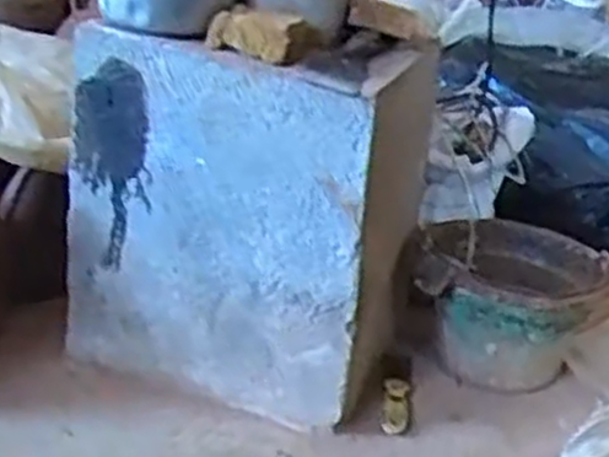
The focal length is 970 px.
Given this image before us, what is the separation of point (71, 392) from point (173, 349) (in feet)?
0.480

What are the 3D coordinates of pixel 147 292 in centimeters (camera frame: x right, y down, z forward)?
(-18.3, 7.5, 114.2)

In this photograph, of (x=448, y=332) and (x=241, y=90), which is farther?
(x=448, y=332)

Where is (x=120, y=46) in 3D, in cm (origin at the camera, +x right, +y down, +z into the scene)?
(-19.7, -19.6, 104.6)

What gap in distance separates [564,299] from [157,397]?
498mm

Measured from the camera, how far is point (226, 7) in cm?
103.6

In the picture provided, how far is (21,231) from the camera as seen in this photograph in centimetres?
121.9

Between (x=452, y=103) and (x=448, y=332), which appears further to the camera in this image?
(x=452, y=103)

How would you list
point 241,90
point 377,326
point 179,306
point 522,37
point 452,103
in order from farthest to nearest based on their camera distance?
point 522,37
point 452,103
point 377,326
point 179,306
point 241,90

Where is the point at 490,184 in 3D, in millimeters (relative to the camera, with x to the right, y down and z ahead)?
(266, -62, 1369)

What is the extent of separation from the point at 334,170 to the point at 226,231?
148 millimetres

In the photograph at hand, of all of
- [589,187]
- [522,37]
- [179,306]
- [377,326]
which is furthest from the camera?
[522,37]

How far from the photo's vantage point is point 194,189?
1064 millimetres

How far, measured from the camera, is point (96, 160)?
1.092 metres

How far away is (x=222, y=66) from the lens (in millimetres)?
1011

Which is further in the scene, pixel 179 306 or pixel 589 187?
pixel 589 187

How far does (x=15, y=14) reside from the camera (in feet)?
6.424

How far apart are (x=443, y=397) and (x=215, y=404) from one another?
0.291m

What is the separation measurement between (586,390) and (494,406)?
13.3 cm

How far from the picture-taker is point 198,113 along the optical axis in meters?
1.033

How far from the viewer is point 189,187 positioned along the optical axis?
3.492 feet

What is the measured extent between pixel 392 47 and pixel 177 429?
501 mm

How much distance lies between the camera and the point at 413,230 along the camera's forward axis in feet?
4.268
